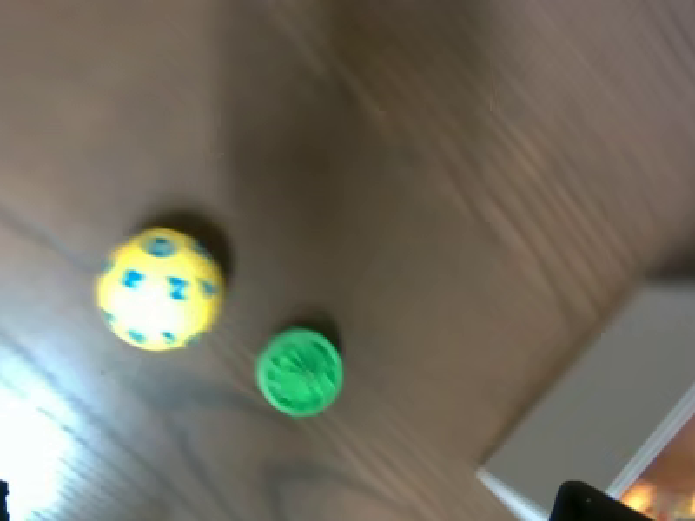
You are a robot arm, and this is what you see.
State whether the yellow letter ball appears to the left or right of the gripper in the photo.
Left.

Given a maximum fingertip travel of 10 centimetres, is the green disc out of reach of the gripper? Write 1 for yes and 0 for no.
1

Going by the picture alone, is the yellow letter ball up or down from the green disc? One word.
Up.

